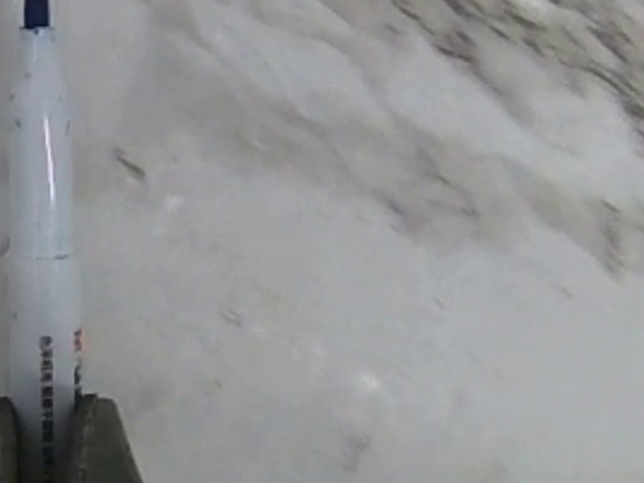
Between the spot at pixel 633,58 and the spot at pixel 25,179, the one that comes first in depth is the spot at pixel 25,179.
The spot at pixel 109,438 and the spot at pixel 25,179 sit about 38 mm from each other.
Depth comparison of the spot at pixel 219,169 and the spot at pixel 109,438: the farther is the spot at pixel 219,169.
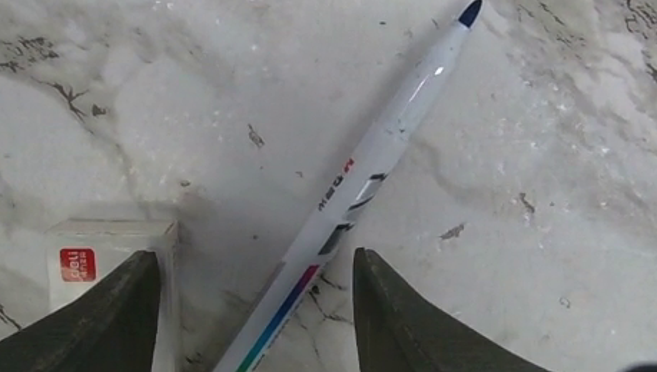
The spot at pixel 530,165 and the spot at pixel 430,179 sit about 25 mm from each other.
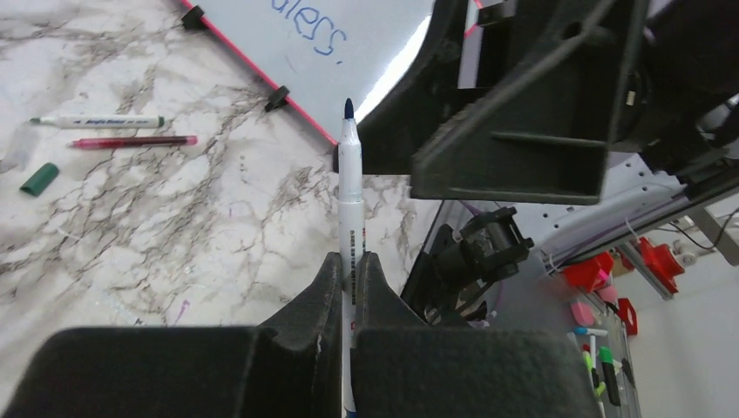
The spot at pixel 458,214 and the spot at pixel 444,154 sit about 602 mm from each other.
